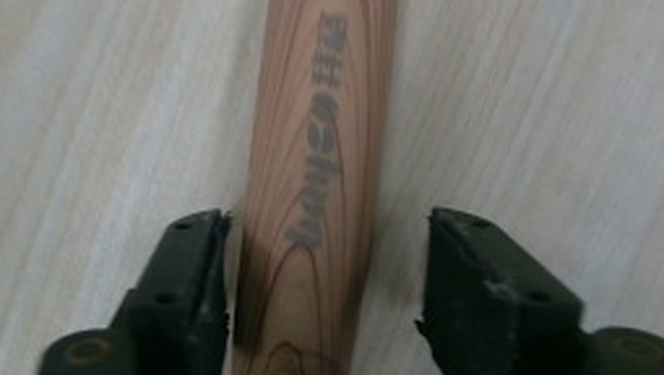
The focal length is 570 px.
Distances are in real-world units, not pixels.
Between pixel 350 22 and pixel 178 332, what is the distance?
6.8 cm

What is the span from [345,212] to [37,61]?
79mm

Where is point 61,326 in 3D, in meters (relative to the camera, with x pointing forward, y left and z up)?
(0.125, 0.063, -0.032)

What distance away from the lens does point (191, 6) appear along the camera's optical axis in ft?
0.401

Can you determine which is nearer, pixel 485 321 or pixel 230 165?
pixel 485 321

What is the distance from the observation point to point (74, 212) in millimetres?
124

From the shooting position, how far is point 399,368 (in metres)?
0.130

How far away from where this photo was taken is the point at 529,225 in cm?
13.0

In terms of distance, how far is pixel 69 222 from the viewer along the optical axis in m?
0.124

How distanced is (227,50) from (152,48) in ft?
0.055

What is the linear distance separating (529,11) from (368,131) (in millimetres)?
48

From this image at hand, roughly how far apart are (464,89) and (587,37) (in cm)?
2.9

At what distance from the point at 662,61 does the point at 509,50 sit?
0.034 meters

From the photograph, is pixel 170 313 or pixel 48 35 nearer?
pixel 170 313

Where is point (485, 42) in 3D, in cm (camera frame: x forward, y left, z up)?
(12.8, -3.3, 3.1)

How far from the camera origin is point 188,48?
123 millimetres

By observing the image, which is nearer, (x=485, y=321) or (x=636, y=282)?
(x=485, y=321)

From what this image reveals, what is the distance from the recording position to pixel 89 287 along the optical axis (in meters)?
0.124

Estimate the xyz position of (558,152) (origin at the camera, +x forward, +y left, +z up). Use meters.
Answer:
(0.130, -0.050, 0.008)

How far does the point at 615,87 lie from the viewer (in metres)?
0.131

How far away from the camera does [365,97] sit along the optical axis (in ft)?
0.363
